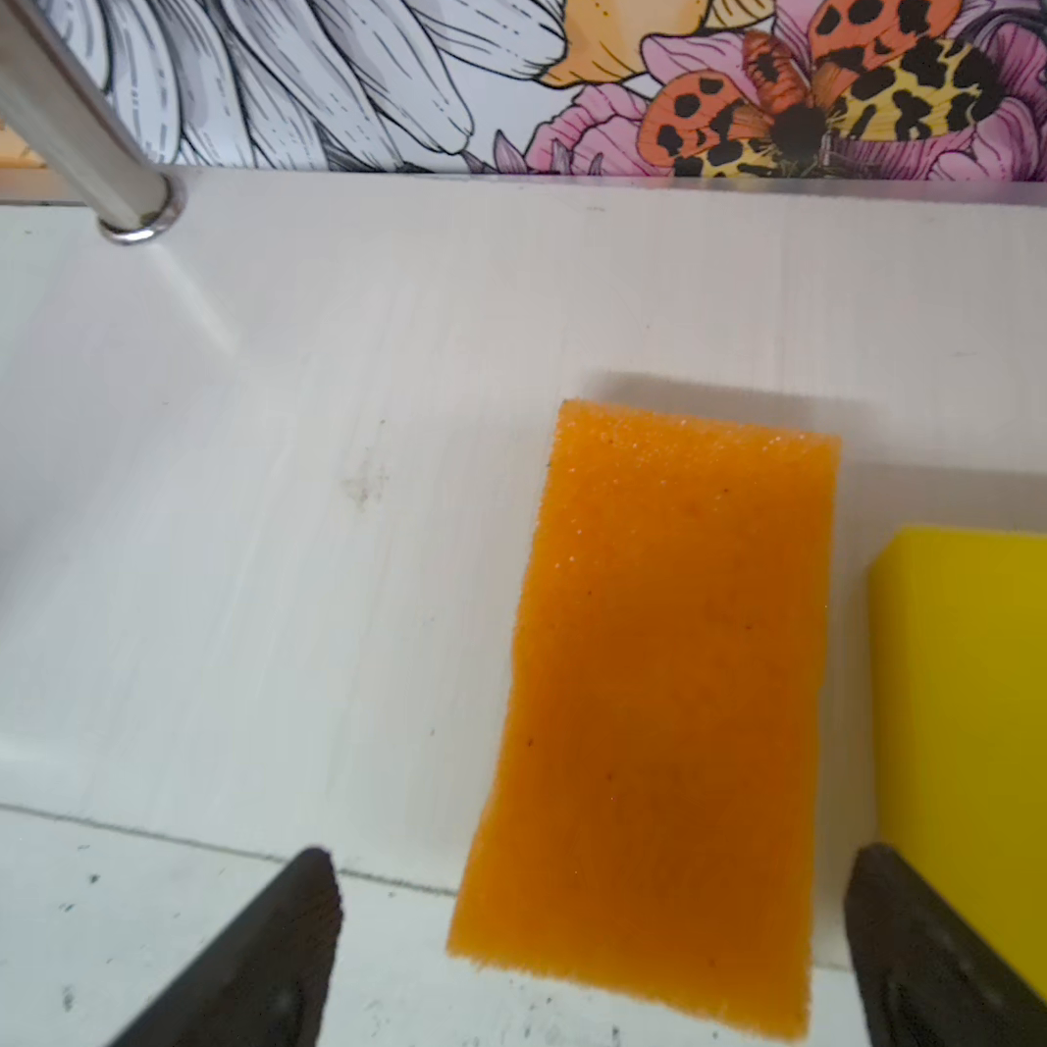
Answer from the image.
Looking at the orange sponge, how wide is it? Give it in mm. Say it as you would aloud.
sixty-six millimetres

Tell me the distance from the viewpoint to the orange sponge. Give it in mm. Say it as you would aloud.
one hundred thirty-two millimetres

